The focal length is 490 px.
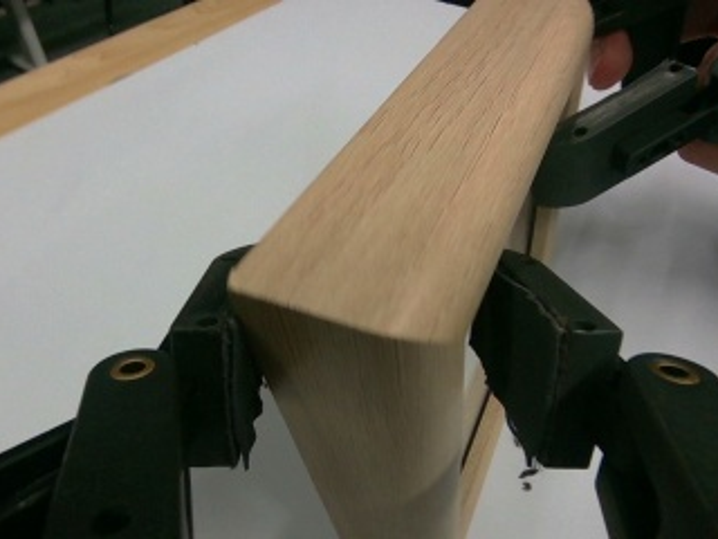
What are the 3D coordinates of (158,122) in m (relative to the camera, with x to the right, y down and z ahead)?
(-0.125, -0.092, 0.295)

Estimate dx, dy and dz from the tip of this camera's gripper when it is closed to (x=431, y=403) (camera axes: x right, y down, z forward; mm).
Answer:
(8, 12, -43)

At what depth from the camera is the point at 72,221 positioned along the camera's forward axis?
231 millimetres

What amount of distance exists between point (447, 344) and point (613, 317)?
0.189 metres

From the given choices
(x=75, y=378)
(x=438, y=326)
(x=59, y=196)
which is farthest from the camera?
(x=59, y=196)

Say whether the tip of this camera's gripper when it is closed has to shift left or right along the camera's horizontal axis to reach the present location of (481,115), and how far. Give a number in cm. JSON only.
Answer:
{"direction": "right", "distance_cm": 2.0}

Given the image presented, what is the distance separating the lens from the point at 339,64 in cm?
36.7

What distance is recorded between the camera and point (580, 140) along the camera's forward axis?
0.390 feet

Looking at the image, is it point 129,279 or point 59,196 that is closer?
point 129,279

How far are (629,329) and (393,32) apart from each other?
313 millimetres

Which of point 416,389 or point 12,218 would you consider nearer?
point 416,389

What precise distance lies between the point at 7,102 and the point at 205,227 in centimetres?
22.4

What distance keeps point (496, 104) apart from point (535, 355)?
0.049m

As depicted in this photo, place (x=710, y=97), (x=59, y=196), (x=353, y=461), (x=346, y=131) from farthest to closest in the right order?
(x=346, y=131) → (x=59, y=196) → (x=710, y=97) → (x=353, y=461)

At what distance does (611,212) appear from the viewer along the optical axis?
27.4 centimetres

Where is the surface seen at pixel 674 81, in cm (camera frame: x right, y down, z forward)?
(7.6, -4.5, 12.2)

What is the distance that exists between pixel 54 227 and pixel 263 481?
0.162 m

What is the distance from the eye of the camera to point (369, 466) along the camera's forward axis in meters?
0.086

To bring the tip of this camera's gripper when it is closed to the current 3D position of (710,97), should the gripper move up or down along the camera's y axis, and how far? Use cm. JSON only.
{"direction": "up", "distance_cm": 5.1}

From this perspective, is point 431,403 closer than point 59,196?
Yes

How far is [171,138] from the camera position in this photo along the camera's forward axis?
286 mm

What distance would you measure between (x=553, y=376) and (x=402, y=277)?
0.025m

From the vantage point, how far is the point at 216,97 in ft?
1.055

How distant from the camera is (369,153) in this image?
86 mm

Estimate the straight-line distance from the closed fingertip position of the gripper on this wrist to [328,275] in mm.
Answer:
48

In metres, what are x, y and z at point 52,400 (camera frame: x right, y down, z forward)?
(-0.112, 0.048, 0.170)

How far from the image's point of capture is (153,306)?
202mm
